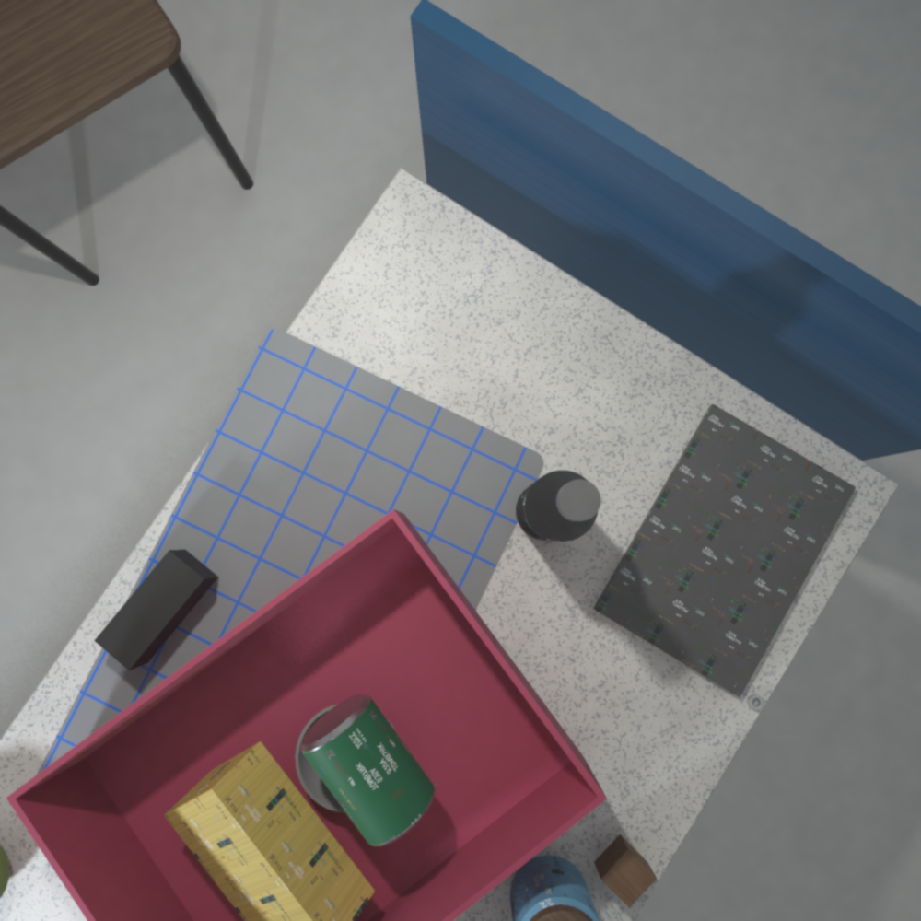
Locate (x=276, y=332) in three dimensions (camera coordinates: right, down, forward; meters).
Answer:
(-0.192, -0.134, 0.795)

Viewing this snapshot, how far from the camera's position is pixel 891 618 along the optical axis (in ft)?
4.983

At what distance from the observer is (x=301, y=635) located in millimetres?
761

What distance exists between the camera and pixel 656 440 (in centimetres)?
78.4

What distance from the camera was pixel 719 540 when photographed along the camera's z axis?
764mm

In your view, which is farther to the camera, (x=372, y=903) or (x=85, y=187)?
(x=85, y=187)

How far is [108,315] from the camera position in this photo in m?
1.583

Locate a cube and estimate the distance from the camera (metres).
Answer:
[624, 870], 0.706 metres

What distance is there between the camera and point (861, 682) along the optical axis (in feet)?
4.943

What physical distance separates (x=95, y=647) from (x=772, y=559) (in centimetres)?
68.4

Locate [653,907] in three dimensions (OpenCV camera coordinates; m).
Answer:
(0.371, 0.861, 1.464)

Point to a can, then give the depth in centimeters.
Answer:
(368, 770), 64.2 centimeters

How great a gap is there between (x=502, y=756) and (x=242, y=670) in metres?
0.271

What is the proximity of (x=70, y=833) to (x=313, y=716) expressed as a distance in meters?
0.224

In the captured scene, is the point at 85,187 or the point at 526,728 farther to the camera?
the point at 85,187

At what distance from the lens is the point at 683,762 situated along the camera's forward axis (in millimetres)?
752

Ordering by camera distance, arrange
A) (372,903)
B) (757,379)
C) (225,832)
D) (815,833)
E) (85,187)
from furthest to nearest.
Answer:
(85,187)
(815,833)
(757,379)
(372,903)
(225,832)

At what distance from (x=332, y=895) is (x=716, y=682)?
1.331 ft

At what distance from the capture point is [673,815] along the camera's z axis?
746 mm
